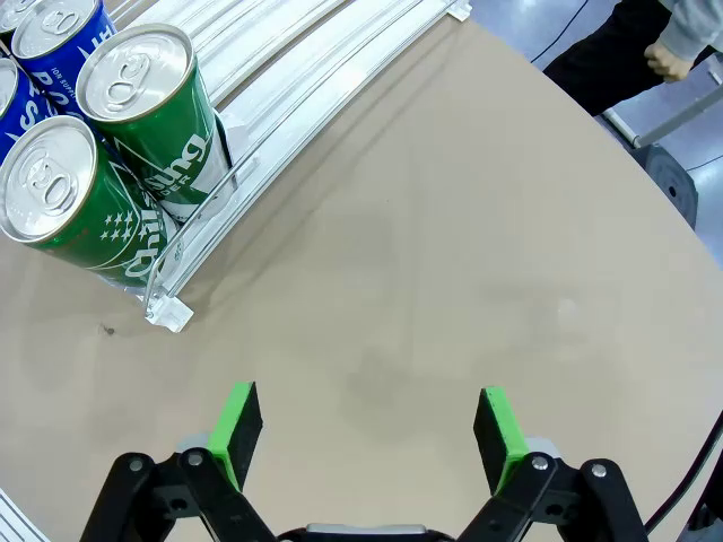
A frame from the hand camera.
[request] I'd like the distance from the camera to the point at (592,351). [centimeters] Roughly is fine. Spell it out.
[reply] twenty-nine centimetres
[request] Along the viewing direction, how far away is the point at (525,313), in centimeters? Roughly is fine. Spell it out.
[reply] twenty-nine centimetres
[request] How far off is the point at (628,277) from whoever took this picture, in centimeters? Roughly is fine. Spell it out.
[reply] thirty-one centimetres
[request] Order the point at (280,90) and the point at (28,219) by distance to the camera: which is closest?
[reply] the point at (28,219)
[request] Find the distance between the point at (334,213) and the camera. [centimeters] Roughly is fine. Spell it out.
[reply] twenty-eight centimetres
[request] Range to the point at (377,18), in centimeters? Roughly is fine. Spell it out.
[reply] thirty centimetres
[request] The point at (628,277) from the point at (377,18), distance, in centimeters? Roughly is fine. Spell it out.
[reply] thirty-two centimetres
